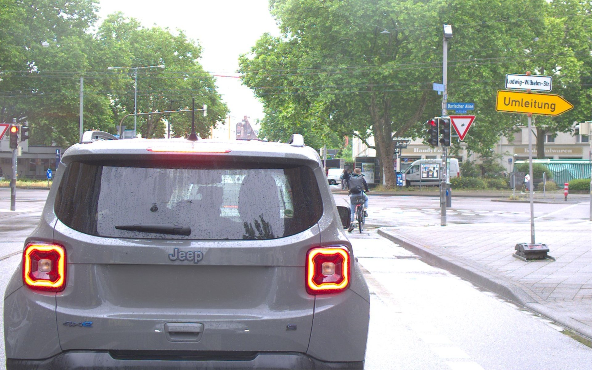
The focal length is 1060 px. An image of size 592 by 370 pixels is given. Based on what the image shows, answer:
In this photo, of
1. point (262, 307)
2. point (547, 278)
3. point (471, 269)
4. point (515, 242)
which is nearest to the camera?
point (262, 307)

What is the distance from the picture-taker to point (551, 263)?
16.4 m

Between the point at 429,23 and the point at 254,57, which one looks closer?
the point at 429,23

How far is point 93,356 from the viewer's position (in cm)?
476

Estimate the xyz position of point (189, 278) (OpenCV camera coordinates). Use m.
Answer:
(-0.47, 0.43, 4.74)

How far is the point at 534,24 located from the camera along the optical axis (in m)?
72.3

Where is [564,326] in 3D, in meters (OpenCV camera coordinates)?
(2.83, 1.50, 11.06)

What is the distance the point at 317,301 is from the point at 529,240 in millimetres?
17155

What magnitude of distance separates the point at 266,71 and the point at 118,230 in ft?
235

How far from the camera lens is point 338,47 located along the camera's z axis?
240 feet

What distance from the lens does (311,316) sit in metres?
4.87

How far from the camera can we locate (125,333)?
4717 millimetres

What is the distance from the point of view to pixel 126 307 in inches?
187

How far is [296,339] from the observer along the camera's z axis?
481cm

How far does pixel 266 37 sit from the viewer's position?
3123 inches

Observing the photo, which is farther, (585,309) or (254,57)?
(254,57)

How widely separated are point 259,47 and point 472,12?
53.2ft

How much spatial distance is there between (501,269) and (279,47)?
6353 centimetres

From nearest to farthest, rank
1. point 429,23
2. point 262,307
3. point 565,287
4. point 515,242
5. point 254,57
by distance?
point 262,307
point 565,287
point 515,242
point 429,23
point 254,57

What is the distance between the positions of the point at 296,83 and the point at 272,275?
74671 millimetres

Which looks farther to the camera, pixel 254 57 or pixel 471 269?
pixel 254 57

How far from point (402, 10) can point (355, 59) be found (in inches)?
187

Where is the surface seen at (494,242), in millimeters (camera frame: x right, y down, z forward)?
(4003, 1219, 21136)
